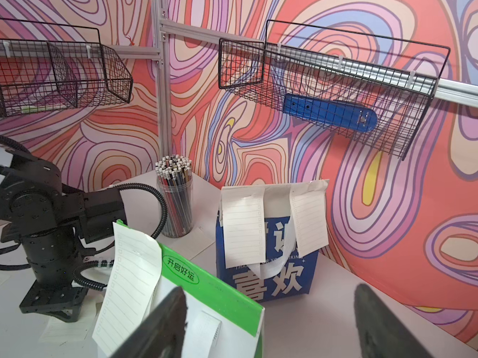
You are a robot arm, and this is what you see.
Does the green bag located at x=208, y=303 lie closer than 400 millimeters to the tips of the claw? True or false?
True
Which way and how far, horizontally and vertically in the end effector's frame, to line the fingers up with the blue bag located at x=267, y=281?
Left 13 millimeters; down 321 millimeters
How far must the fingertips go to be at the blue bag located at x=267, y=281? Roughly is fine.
Around 415 millimeters
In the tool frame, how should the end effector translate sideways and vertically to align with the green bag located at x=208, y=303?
Left 67 millimeters; down 145 millimeters
